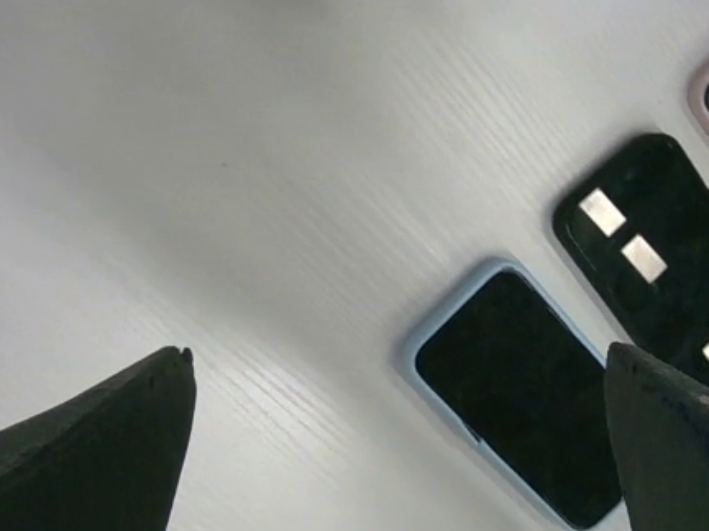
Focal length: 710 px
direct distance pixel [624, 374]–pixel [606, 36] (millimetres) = 250
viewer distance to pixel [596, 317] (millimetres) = 354
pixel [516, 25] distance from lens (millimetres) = 323
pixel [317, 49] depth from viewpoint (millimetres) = 311
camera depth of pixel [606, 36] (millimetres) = 331
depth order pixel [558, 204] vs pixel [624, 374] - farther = pixel [558, 204]
